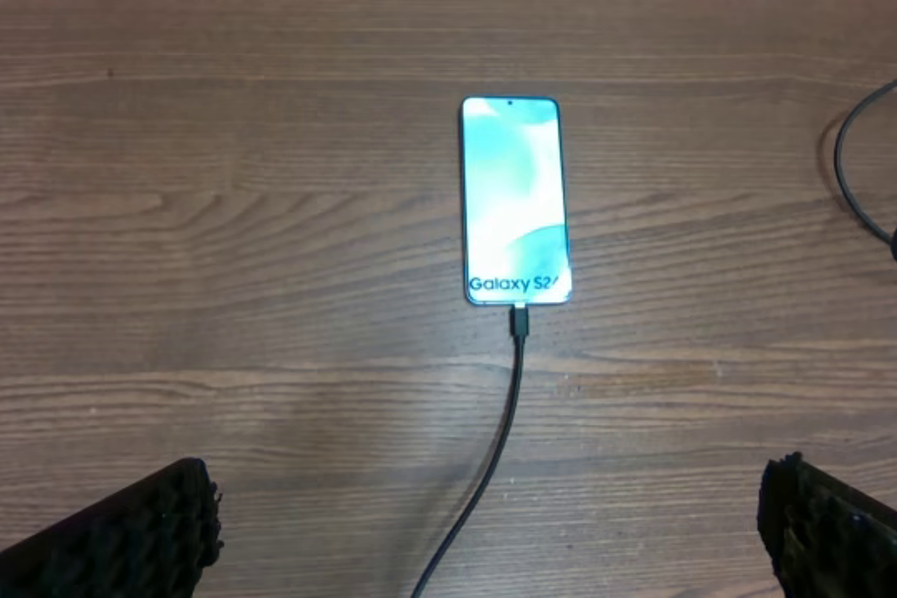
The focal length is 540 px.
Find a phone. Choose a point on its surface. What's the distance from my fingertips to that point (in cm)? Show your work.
Where the fingertips would meet: at (472, 491), depth ≈ 9.5 cm
Phone: at (519, 271), depth ≈ 38.3 cm
Ahead = object depth - fingertip depth = 38.3 - 9.5 = 28.8 cm
Right of the fingertips ≈ 3.0 cm
Down from the fingertips ≈ -5.4 cm
Straight-line distance = sqrt(ahead^2 + right^2 + down^2) = sqrt(28.8^2 + 3.0^2 + (-5.4)^2) = 29.5 cm
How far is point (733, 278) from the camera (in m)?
0.411
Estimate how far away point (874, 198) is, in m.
0.439
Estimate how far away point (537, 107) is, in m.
0.409
